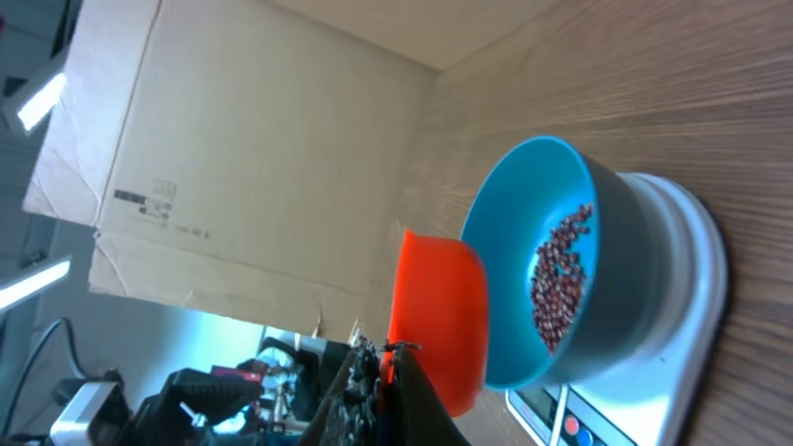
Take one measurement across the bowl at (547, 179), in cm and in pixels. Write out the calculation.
Physical size ≈ 14.9 cm
Edge pixels: (538, 136), (580, 378)
Size in pixels = √((580 - 538)² + (378 - 136)²) = 246 px
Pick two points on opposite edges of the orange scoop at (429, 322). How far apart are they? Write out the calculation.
Physical size ≈ 3.0 cm
Edge pixels: (391, 319), (487, 329)
Size in pixels = √((487 - 391)² + (329 - 319)²) = 97 px
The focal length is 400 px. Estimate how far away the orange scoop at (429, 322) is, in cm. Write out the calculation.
Distance = focal length · physical size / size in pixels = 400 · 3.0 / 97 = 12.4 cm
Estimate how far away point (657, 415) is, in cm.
22.5
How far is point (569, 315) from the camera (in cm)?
27.9
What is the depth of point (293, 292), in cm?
105.9
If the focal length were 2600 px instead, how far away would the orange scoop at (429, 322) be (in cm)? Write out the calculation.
Distance = focal length · physical size / size in pixels = 2600 · 3.0 / 97 = 80.4 cm
